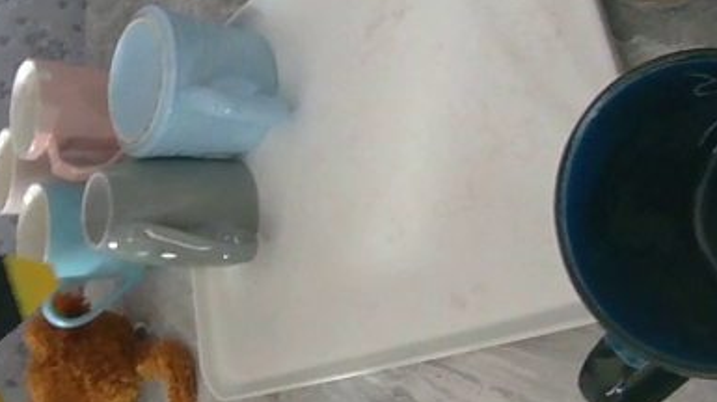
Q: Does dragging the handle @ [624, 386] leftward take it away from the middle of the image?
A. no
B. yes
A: A
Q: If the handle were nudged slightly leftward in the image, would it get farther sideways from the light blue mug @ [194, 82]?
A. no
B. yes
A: A
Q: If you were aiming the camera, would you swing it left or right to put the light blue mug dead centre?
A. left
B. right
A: A
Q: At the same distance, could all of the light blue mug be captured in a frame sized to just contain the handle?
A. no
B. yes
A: A
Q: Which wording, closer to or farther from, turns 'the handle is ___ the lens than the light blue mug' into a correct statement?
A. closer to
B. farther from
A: A
